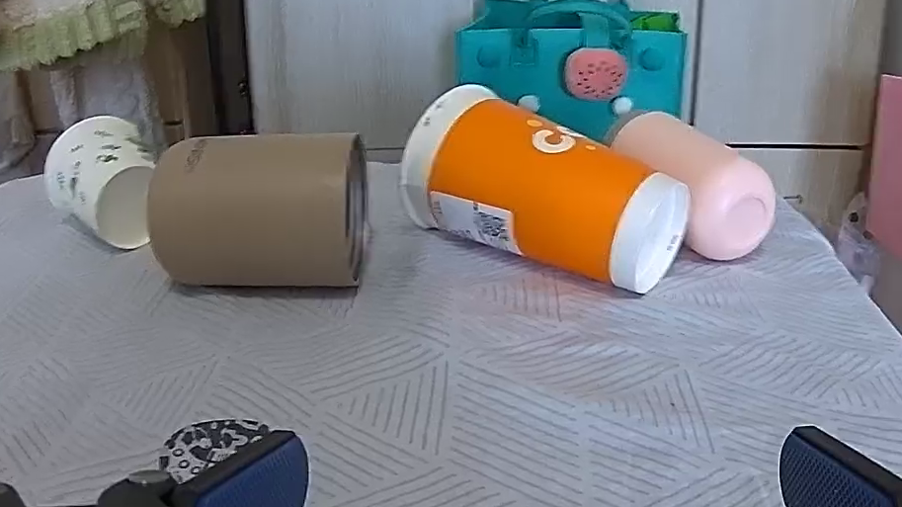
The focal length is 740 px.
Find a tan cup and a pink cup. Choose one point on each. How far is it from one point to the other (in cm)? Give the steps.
Tan cup: at (259, 211), depth ≈ 32.0 cm
Pink cup: at (704, 186), depth ≈ 38.5 cm
Gap across the image ≈ 21.7 cm
Depth gap = 38.5 - 32.0 = 6.5 cm
Distance = sqrt(gap across the image^2 + depth gap^2) = sqrt(21.7^2 + 6.5^2) = 22.7 cm
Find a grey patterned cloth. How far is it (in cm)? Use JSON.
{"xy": [533, 374], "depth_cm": 30.4}
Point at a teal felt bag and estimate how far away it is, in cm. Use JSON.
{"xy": [572, 56], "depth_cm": 89.1}
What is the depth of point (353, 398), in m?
0.28
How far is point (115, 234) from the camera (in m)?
0.38
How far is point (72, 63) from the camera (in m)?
0.94
